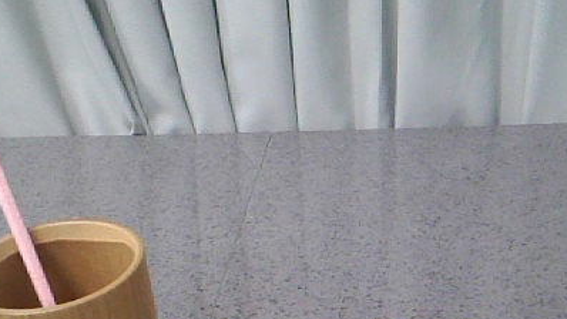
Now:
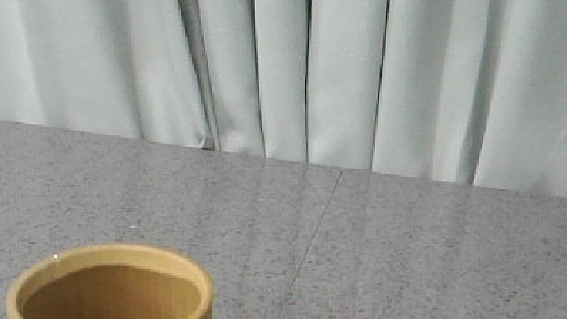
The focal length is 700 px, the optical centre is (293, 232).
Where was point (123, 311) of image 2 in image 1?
[67, 280]
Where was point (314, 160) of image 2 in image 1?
[242, 129]
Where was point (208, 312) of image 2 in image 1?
[142, 265]
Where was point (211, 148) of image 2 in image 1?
[142, 133]
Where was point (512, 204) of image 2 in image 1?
[432, 140]
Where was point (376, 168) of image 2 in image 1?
[303, 127]
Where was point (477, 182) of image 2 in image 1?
[398, 125]
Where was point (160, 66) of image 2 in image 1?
[78, 61]
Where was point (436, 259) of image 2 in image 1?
[366, 201]
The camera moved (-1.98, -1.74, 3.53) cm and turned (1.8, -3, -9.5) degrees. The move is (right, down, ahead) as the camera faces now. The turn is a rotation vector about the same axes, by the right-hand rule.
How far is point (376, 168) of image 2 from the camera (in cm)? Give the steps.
Same point in image 1: (303, 127)
Lens distortion: small
With the camera's turn undone = (303, 127) rotated by (-1.8, 3, 9.5) degrees = (355, 155)
Parallax in x = 355 − 376 = -21 px
Pixels from centre = 355 − 293 = 62 px
Depth = (focal length × move right − pixels from centre × move ahead) / parallax = (700 × (-1.98) − 62 × 3.53) / (-21) = (-1386 − 218.86) / (-21) = -1604.86 / (-21) = 76.4 cm
